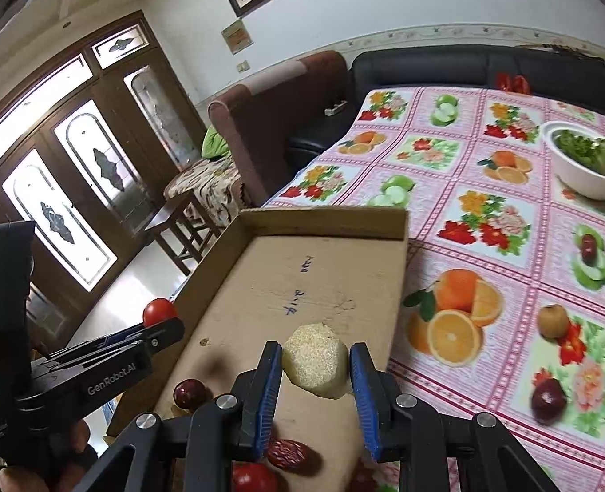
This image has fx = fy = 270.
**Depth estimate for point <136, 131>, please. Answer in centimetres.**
242.8 cm.

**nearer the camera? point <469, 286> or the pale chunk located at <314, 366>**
The pale chunk located at <314, 366>.

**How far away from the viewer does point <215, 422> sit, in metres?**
0.060 m.

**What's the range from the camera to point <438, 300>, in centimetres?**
20.2 cm.

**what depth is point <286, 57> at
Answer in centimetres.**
184.0 cm.

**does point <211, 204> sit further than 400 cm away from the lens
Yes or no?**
No.

